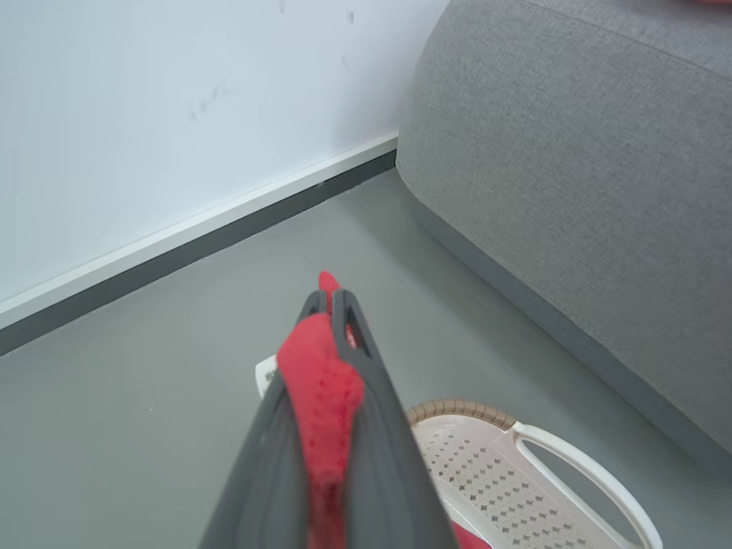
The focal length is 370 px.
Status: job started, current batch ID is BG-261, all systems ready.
### which is nearer, the wall at <65, 114> or the spot at pixel <238, 246>
The wall at <65, 114>.

### From the camera's point of view, is the spot at pixel <443, 141> more than 80 centimetres away? True or false?
False.

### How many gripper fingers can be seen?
There are two gripper fingers in view.

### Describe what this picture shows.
A dark gripper holds a piece of red cloth above a white basket on a grey floor, with a grey padded piece of furniture and a pale wall behind.

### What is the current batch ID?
The current batch ID is BG-261.

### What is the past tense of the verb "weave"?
Wove

### Need to know how much deeper the spot at pixel <529, 401> is than the spot at pixel <688, 303>.
14.5 centimetres.

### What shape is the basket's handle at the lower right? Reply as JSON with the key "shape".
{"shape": "curved loop"}

